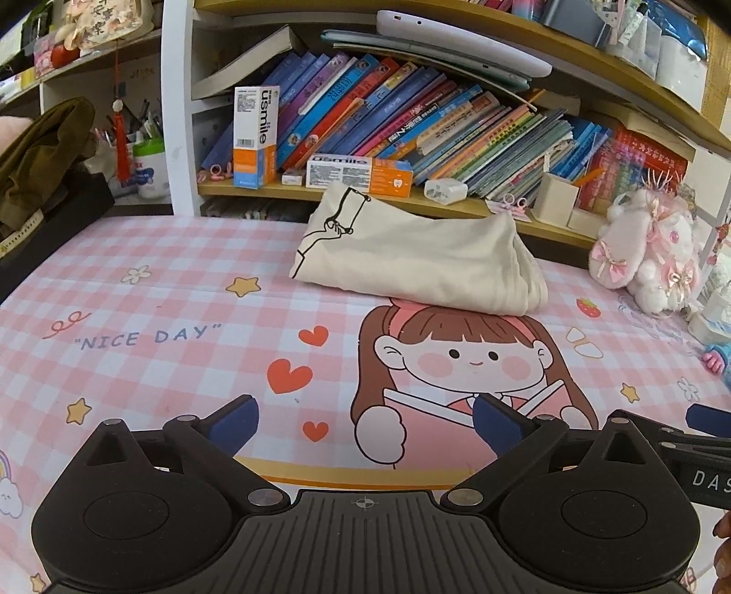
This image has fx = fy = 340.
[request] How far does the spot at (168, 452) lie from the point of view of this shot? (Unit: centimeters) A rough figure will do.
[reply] Approx. 8 centimeters.
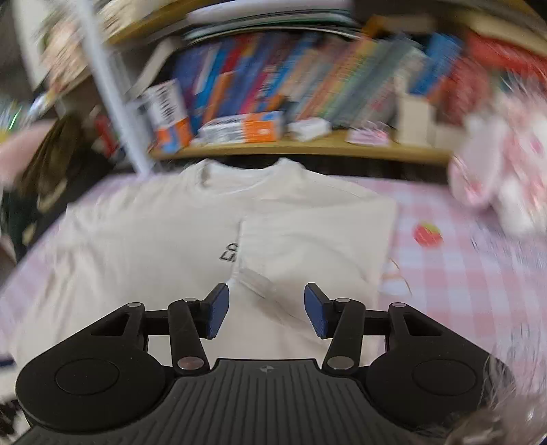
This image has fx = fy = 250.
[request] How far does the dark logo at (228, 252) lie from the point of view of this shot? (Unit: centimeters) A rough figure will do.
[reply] Approx. 29 centimeters.
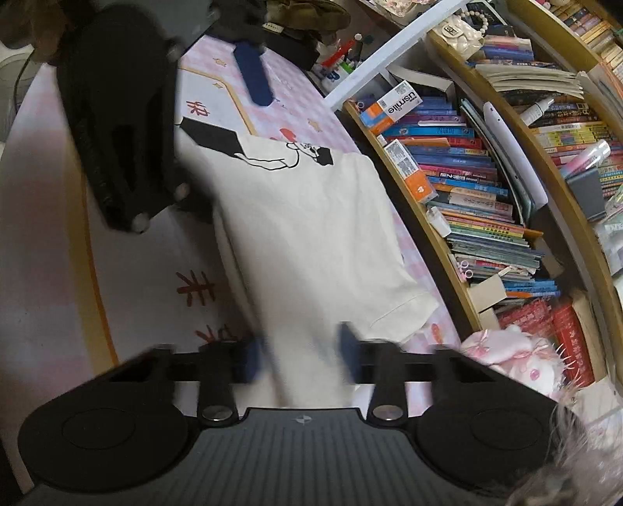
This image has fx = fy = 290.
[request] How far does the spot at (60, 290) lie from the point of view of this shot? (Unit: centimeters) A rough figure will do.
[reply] Approx. 10 centimeters.
